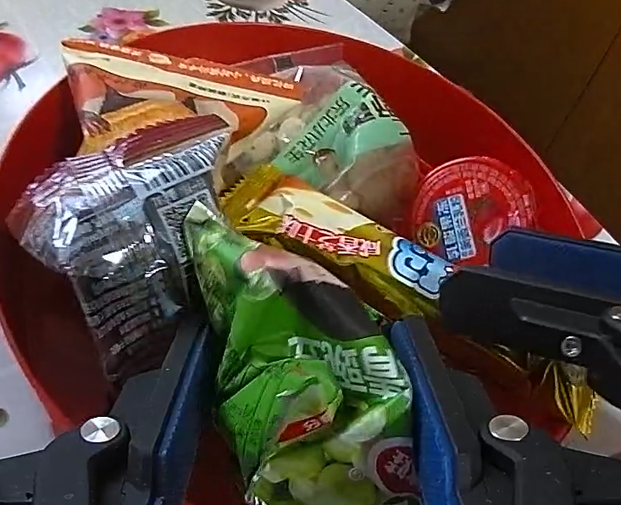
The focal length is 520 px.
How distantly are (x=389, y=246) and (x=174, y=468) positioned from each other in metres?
0.09

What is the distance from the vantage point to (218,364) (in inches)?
4.34

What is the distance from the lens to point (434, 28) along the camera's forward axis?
0.95m

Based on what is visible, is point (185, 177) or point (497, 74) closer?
point (185, 177)

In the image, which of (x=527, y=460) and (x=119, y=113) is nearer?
(x=527, y=460)

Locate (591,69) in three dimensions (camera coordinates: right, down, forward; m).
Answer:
(0.494, -0.306, 0.770)

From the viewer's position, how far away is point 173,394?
0.09 meters

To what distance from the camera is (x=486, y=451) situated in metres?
0.08

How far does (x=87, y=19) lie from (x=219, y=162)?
236 mm

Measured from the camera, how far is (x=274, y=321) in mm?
99

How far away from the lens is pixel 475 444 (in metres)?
0.08

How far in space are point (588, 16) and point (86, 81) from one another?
0.87 m

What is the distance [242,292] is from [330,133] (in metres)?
0.09

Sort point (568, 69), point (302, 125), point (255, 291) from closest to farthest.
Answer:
point (255, 291) → point (302, 125) → point (568, 69)

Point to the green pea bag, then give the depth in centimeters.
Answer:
(311, 384), 9.3 centimeters

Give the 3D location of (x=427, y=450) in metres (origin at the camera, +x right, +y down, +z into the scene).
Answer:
(0.020, 0.035, 0.085)

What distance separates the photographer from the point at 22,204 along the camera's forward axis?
11.7cm

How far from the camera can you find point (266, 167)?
160mm
